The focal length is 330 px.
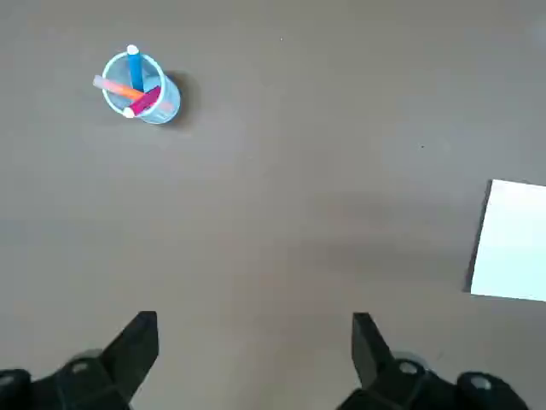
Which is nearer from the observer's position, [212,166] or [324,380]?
[212,166]

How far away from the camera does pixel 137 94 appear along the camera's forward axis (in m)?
0.50

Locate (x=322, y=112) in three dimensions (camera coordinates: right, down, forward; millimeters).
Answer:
(82, -167, 569)

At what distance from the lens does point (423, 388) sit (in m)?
0.09

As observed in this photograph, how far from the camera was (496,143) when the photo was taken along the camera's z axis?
0.57m

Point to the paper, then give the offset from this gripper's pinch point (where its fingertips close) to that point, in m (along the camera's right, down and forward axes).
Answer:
(514, 242), offset (0.447, 0.009, 0.443)

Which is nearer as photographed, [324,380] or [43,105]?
[43,105]

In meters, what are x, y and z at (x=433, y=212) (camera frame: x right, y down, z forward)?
(0.286, 0.004, 0.592)

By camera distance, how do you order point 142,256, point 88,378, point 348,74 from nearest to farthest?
point 88,378
point 348,74
point 142,256

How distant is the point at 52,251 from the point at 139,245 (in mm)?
163

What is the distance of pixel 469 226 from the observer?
596 millimetres

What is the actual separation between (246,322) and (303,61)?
0.48 m

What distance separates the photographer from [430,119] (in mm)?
569

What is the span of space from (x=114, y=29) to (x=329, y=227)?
50.0cm

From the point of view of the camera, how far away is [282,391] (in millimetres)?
643

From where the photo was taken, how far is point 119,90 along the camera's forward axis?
0.49 m

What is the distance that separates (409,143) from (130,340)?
0.57m

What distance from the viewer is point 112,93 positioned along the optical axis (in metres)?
0.50
